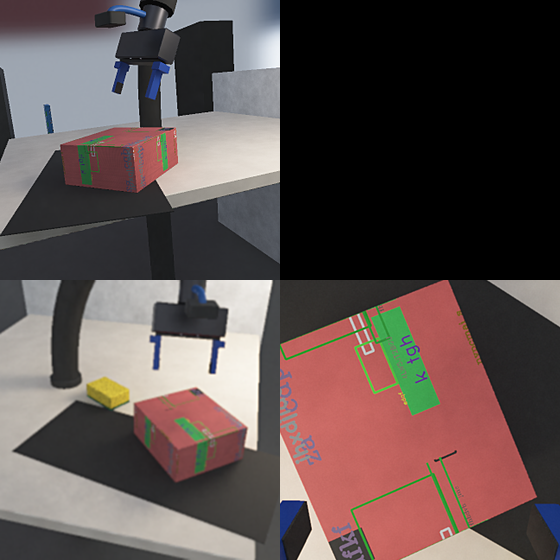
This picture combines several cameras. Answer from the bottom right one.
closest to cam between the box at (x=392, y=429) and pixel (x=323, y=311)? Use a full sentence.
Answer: Of the two, the box at (x=392, y=429) and pixel (x=323, y=311), the one nearest the camera is the box at (x=392, y=429).
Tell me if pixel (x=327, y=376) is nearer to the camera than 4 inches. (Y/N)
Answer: N
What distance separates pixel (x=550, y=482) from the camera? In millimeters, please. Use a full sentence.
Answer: From the lens, pixel (x=550, y=482) is about 312 millimeters away.
